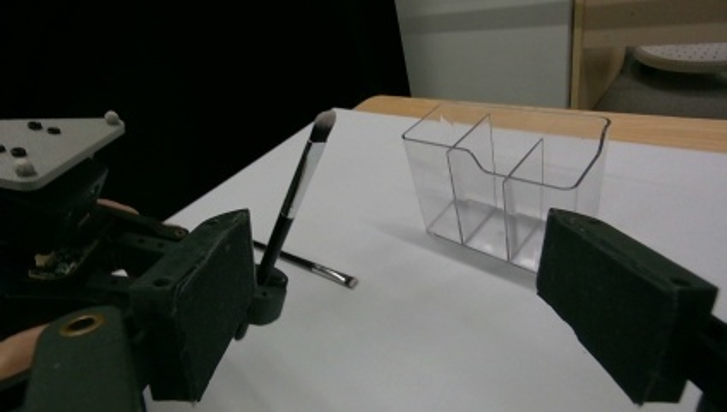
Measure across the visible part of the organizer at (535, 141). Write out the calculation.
Physical size ≈ 11.7 cm
Opposite edges: (496, 257), (508, 106)
Size in pixels = √((508 − 496)² + (257 − 106)²) = 151 px
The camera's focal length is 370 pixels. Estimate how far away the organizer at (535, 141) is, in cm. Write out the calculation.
Distance from the camera = focal length × physical size ÷ size in pixels = 370 × 11.7 ÷ 151 = 28.7 cm
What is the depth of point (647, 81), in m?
1.593
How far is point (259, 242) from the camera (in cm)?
39.8
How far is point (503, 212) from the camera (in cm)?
26.2
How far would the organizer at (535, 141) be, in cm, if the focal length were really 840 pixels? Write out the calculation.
Distance from the camera = focal length × physical size ÷ size in pixels = 840 × 11.7 ÷ 151 = 65.1 cm
